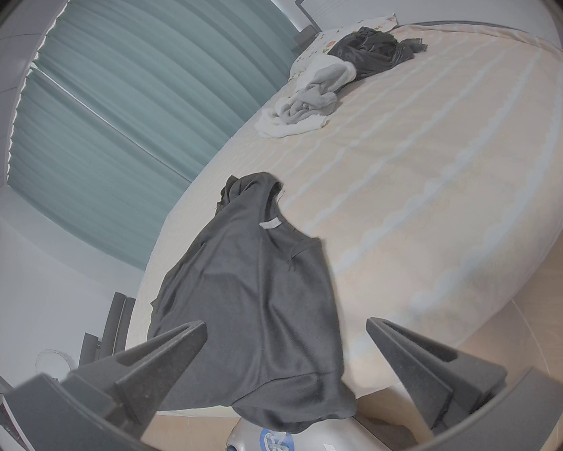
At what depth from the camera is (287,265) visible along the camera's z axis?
0.220m

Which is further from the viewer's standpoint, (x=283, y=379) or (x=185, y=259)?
(x=185, y=259)

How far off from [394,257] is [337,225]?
3.12 inches

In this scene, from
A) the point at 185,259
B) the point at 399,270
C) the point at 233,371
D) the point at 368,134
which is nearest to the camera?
the point at 399,270

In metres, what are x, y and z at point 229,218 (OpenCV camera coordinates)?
(-0.120, -0.016, 0.400)

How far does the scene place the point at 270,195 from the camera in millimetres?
330

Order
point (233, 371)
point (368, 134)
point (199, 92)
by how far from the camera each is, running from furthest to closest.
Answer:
point (199, 92) > point (368, 134) > point (233, 371)

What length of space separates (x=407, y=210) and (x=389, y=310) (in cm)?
9.9

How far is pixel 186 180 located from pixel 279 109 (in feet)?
5.062

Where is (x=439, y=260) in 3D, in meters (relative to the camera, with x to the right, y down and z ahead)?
(0.132, 0.028, 0.114)

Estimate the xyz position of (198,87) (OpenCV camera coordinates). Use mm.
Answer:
(-696, -1160, 1177)

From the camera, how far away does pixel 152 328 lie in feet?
1.416

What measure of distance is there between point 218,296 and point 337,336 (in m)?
0.216

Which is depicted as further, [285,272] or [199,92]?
[199,92]

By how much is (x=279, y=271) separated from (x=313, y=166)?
0.193m

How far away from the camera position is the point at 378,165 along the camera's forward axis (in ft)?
0.683

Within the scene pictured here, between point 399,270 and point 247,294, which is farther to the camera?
point 247,294

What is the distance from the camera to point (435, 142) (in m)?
0.162

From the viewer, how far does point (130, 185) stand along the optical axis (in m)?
1.480

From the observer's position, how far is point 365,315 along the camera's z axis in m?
0.135

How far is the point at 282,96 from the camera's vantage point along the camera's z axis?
865 millimetres

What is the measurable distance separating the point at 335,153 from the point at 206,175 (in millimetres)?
948

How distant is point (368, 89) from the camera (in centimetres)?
32.6
